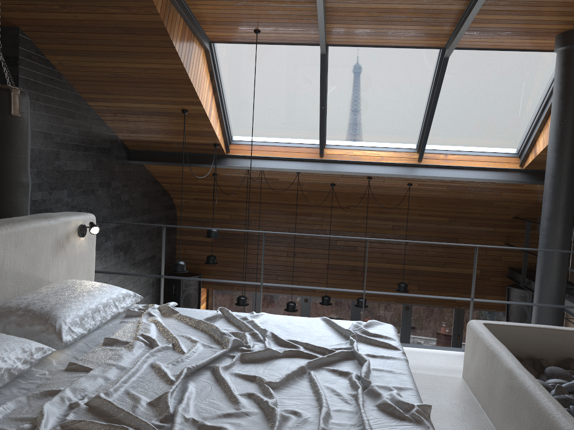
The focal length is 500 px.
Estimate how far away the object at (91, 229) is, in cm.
311.8
